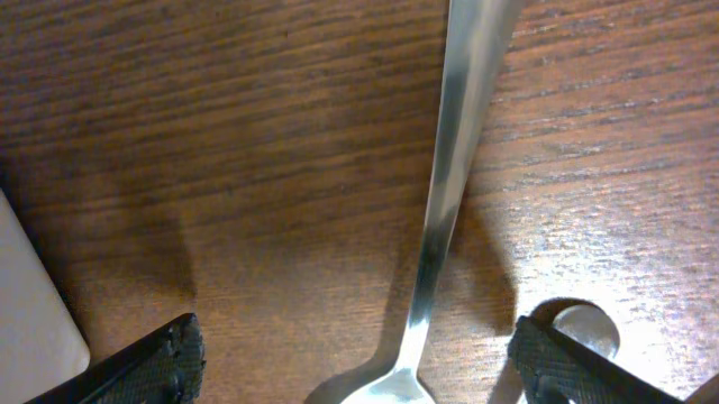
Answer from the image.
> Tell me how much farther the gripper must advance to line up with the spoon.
19 mm
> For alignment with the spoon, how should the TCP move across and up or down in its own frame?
right: 29 mm; up: 75 mm
